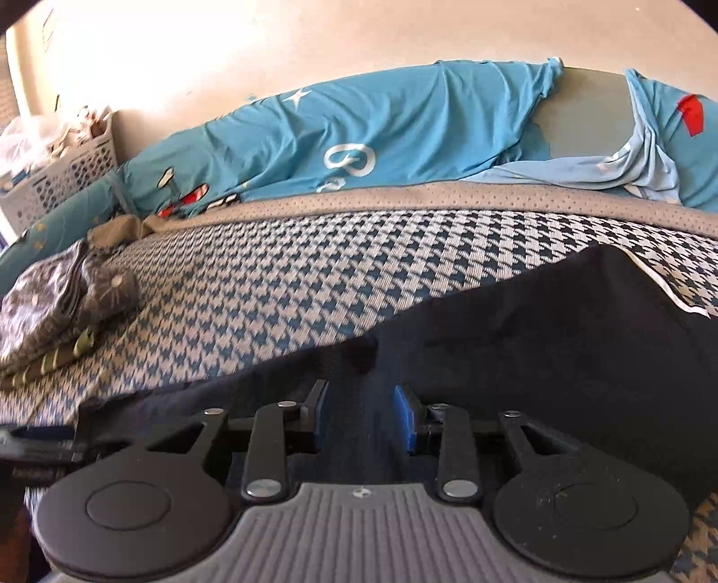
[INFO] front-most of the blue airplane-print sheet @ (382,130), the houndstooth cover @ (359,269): The houndstooth cover.
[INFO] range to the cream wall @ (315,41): 39 cm.
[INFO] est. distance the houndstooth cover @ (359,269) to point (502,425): 23 cm.
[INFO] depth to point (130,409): 22 cm.
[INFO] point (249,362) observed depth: 25 cm.
